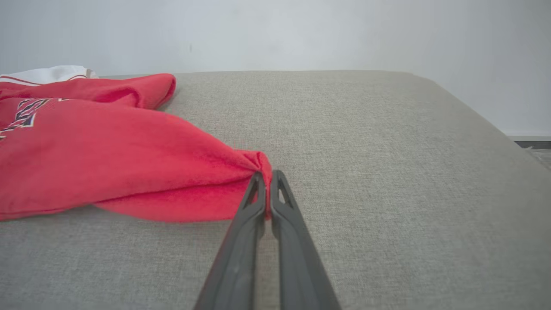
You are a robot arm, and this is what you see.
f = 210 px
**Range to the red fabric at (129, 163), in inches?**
about 5.6 in

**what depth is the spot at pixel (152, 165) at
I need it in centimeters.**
about 14.0 cm

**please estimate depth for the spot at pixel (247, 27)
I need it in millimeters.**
about 489 mm

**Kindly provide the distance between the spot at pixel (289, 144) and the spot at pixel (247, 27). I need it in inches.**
about 16.9 in

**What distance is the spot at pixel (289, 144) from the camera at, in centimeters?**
about 20.6 cm

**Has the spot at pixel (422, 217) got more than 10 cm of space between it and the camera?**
yes

